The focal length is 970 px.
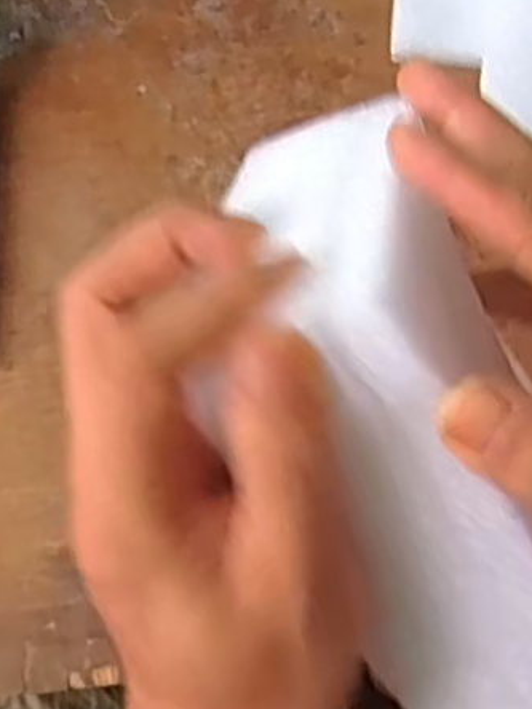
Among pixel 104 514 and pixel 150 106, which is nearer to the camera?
pixel 104 514

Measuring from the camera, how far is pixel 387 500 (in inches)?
9.53

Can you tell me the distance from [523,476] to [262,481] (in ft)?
0.190

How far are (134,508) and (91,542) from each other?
14 mm

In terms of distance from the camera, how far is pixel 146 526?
225 mm

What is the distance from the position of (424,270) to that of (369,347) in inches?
1.24

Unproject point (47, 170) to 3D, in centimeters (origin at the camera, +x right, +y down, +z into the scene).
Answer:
(-11.2, -9.4, 49.2)

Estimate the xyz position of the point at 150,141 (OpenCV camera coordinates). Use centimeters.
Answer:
(-6.0, -11.1, 49.9)

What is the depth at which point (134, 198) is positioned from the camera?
1.600ft

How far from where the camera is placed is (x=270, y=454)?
8.69 inches

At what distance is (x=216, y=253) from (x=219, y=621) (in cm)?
8.5

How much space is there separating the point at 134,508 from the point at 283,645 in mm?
46

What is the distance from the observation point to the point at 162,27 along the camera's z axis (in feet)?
1.700

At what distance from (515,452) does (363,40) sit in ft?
1.150

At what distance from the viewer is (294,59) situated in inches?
20.16

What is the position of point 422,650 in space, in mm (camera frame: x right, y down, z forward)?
(41, 75, 266)

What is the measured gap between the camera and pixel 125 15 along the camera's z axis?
0.520m

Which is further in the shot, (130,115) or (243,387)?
(130,115)

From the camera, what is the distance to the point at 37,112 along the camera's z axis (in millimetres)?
502

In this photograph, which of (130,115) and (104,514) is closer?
(104,514)

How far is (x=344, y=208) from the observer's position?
242 mm
